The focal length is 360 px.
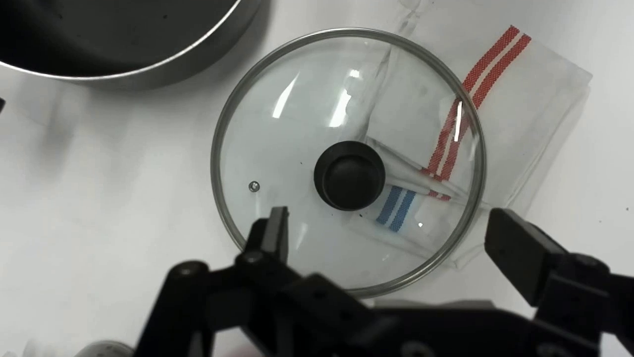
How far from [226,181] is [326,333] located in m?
0.288

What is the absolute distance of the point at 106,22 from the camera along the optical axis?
0.327 metres

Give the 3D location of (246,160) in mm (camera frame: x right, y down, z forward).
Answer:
(-69, -18, 352)

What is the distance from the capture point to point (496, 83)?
0.321 meters

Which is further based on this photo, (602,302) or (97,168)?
(97,168)

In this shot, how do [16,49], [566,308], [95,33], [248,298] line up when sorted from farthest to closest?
[95,33] → [16,49] → [248,298] → [566,308]

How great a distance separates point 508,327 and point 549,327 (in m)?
0.012

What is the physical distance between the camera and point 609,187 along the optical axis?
39.1cm

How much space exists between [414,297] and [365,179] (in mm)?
164

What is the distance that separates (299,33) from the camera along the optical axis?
34.6 centimetres

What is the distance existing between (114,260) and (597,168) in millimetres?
504

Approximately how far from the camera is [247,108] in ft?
1.137

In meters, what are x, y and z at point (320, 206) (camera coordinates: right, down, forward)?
(0.002, 0.027, 0.361)

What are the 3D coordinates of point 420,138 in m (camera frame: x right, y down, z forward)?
(0.089, -0.036, 0.315)

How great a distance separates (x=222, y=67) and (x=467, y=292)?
0.339m

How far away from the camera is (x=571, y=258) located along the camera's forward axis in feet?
0.387

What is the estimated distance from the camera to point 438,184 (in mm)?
336

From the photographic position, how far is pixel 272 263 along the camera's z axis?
113 mm

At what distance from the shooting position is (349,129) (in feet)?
1.157

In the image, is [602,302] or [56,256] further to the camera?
[56,256]

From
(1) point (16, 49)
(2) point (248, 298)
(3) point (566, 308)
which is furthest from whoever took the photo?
(1) point (16, 49)

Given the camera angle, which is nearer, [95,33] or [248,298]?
[248,298]

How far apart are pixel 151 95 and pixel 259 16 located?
12.5cm
